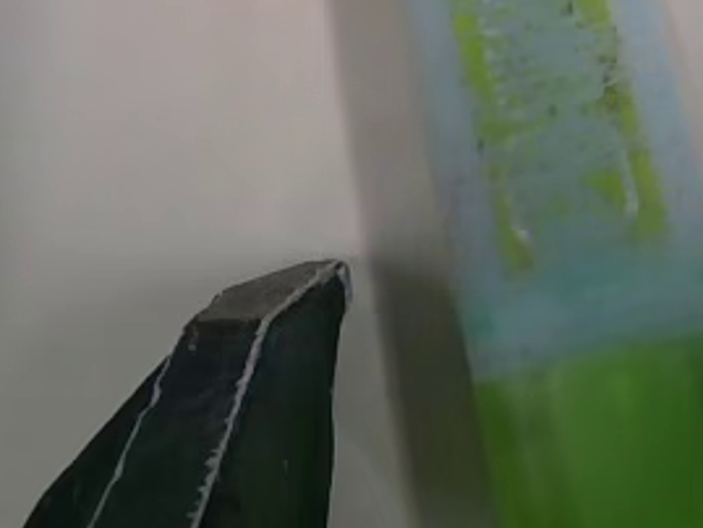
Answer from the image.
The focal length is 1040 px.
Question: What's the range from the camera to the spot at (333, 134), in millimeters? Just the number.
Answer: 111

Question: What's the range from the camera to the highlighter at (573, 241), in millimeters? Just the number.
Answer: 91

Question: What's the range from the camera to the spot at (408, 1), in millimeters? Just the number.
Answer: 102

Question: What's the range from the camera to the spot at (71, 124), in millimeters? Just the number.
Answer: 117

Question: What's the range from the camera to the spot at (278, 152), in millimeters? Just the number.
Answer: 112

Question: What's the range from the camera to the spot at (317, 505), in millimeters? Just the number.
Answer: 87

